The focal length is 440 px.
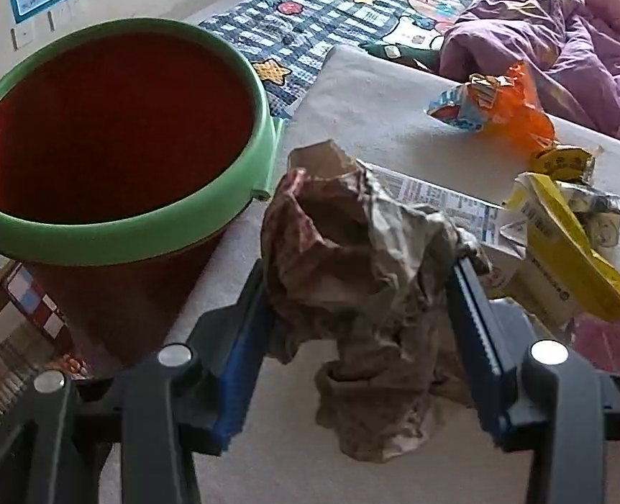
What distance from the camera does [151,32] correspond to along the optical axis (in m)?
0.329

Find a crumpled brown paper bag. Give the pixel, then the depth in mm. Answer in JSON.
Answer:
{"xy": [368, 210], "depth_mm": 101}

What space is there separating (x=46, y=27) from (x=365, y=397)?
171.8 centimetres

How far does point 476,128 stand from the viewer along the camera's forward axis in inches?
13.93

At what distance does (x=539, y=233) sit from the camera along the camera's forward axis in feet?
0.812

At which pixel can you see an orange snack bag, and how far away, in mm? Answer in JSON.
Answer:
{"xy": [512, 113], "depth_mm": 334}

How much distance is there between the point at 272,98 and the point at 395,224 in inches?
33.14

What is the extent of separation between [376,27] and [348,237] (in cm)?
122.8

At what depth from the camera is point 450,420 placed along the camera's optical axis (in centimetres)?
22.4

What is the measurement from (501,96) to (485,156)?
0.178ft

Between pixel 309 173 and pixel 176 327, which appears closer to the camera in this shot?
pixel 309 173

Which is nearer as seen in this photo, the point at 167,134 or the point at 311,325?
the point at 311,325

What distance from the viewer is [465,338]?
0.092 metres

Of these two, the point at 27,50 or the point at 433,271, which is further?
the point at 27,50

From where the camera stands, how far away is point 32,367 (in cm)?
57.1

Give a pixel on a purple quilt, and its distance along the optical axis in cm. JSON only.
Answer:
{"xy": [541, 30], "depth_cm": 94.7}

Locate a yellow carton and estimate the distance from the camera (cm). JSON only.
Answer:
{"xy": [566, 243], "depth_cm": 23.5}

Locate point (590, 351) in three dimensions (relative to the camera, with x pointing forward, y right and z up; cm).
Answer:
(20.8, 15.1, -6.4)

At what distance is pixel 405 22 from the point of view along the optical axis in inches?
46.52

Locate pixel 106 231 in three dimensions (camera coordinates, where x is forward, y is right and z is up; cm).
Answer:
(20.8, -10.3, 0.6)

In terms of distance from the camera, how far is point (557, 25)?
3.231 ft
